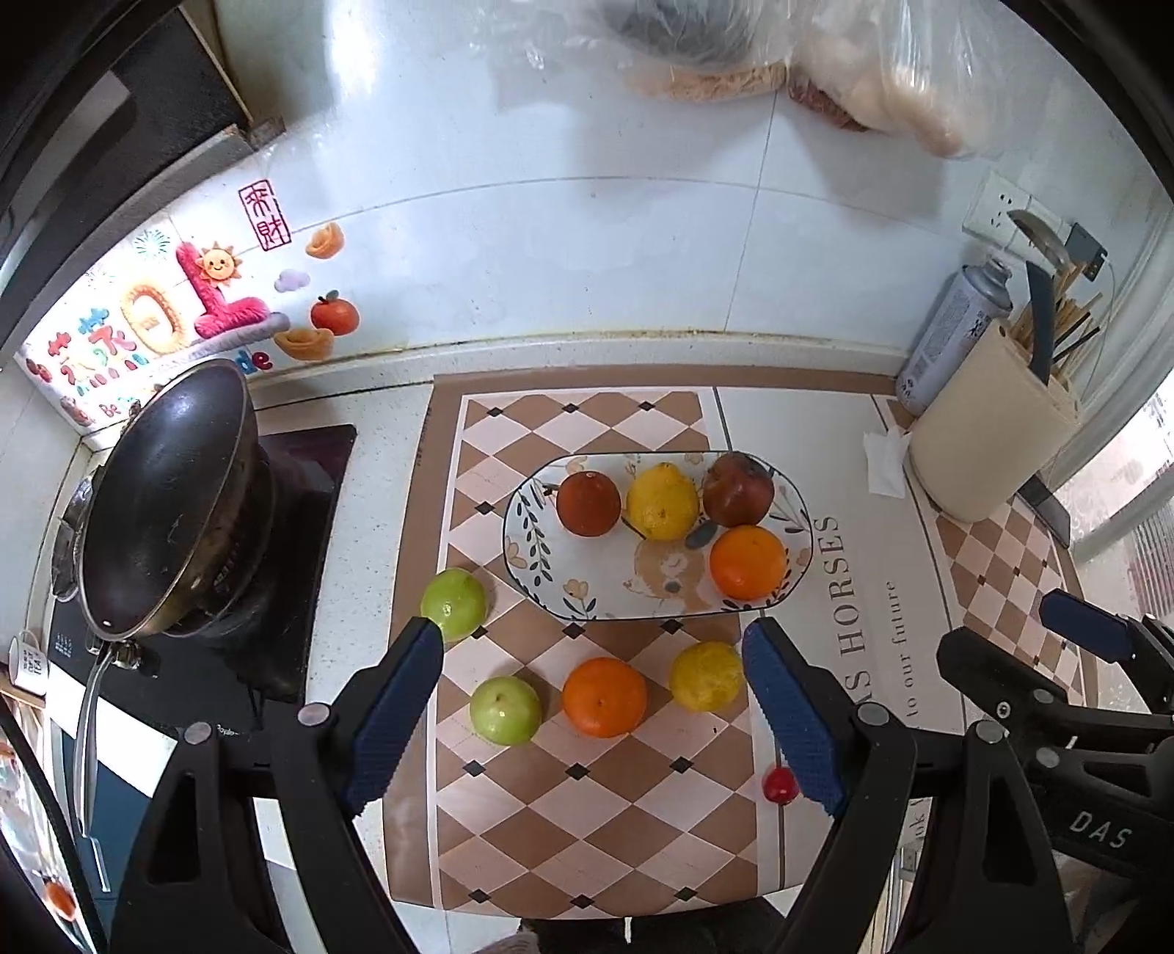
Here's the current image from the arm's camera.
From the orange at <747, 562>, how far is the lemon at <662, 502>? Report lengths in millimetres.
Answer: 83
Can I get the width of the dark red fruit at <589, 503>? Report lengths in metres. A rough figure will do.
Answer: 0.05
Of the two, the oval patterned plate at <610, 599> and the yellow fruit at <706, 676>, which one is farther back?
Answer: oval patterned plate
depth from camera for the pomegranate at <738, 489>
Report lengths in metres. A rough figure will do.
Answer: 0.36
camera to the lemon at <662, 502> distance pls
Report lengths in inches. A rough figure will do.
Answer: 14
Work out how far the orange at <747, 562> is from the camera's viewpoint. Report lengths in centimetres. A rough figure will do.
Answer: 34
